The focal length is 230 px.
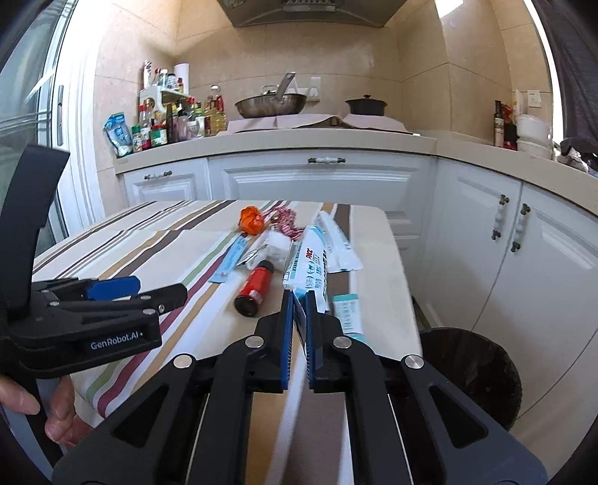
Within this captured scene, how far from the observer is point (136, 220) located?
0.48 metres

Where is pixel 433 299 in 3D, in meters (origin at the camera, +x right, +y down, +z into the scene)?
(0.527, 0.232, 0.783)

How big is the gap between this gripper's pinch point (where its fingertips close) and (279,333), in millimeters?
44

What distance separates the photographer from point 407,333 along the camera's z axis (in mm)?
168

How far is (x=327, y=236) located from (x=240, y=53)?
1298 mm

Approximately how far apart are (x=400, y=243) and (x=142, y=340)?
0.89 m

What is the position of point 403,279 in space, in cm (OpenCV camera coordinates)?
(11.7, 4.4, 24.0)

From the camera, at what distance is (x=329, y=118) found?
689 millimetres

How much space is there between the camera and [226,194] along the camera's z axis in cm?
75.1

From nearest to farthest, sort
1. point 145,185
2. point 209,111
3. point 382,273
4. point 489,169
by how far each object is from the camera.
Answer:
point 382,273 → point 489,169 → point 145,185 → point 209,111

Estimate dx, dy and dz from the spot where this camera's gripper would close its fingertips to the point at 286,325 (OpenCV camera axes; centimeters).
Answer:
(-0.7, -0.1, -3.7)

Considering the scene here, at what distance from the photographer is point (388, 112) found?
43.44 inches

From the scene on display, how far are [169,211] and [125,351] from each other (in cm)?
52.7

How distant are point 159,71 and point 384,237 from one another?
3.830 ft

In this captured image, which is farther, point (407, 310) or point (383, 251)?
point (383, 251)

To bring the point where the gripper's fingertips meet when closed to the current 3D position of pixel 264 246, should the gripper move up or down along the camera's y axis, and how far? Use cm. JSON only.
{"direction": "up", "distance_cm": 3.1}

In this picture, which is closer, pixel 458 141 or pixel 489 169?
pixel 489 169

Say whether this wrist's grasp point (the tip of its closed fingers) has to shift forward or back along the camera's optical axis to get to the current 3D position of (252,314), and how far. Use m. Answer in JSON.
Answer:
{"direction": "forward", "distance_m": 0.064}

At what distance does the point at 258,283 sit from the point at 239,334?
2.02 inches

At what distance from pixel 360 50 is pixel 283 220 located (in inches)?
49.97

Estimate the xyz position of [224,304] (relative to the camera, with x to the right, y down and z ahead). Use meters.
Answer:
(-0.074, 0.062, 0.212)

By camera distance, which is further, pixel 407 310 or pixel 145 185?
pixel 145 185

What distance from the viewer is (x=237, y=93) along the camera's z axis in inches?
41.86

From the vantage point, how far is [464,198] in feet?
1.89

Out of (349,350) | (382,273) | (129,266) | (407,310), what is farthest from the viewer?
(129,266)

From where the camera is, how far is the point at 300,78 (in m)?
0.97

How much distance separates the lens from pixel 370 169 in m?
0.72
